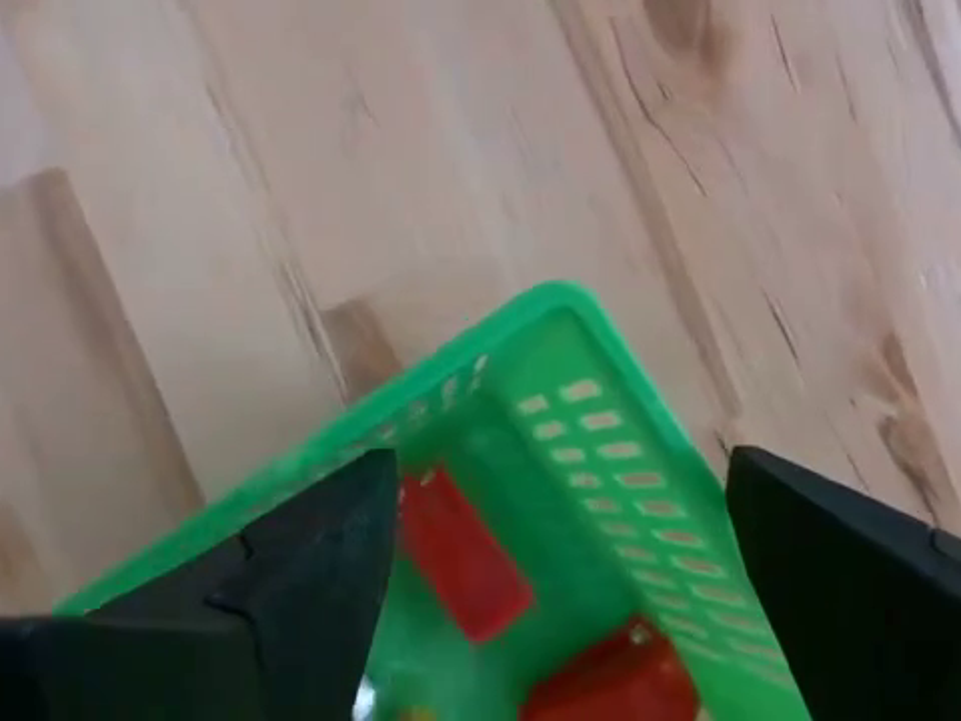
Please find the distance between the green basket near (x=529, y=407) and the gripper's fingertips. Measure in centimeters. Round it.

4 centimeters

